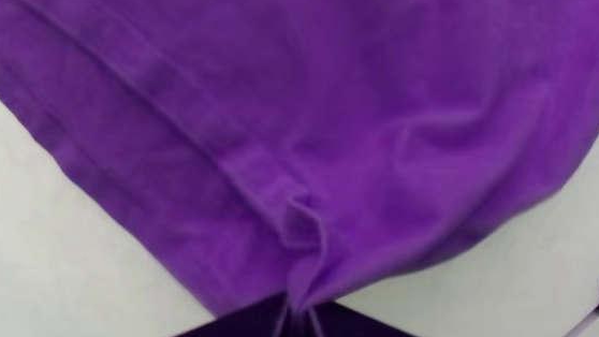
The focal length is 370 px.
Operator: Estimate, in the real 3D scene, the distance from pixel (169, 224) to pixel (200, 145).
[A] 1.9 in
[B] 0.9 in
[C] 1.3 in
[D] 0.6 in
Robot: C
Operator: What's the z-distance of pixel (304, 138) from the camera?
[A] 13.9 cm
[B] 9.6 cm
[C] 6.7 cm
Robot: A
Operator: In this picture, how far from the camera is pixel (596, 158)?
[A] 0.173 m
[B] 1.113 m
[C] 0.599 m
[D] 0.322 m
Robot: A
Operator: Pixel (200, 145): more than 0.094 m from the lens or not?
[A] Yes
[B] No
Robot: A
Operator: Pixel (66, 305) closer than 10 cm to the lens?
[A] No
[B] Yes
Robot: A
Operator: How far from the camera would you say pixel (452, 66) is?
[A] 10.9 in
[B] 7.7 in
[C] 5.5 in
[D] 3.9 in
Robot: C
